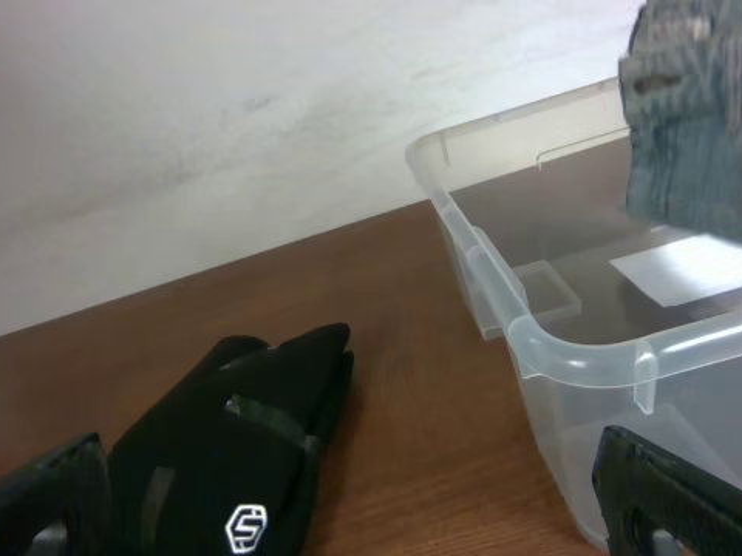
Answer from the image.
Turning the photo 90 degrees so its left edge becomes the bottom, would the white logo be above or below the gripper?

Below

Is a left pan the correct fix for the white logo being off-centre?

Yes

